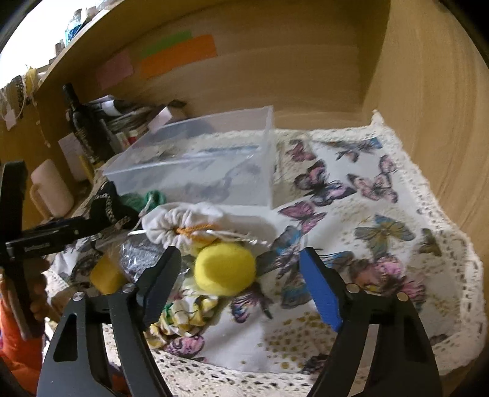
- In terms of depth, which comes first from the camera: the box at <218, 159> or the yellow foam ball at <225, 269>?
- The yellow foam ball is closer.
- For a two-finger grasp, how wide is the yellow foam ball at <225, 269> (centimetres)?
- Roughly 4.7 centimetres.
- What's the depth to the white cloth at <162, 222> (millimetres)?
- I'd say 141 millimetres.
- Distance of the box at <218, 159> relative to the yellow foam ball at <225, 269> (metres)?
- Straight line: 0.108 metres.
